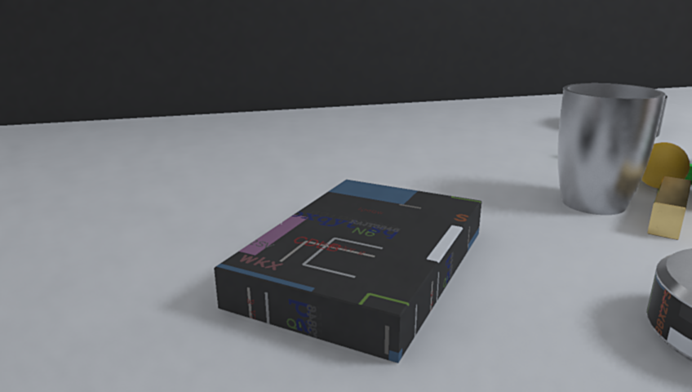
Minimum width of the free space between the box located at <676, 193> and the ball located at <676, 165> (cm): 2.7
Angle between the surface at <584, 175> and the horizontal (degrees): 81
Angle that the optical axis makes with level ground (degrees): 21
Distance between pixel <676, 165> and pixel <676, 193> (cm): 7.3
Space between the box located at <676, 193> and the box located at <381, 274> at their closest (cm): 12.7
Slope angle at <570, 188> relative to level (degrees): 78
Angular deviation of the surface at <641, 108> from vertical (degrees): 0
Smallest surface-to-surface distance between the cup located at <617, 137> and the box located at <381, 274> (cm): 9.6
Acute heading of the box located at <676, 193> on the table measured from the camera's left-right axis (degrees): 56
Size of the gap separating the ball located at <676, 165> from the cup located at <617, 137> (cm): 3.4
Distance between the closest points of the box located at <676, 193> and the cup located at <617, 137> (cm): 1.4
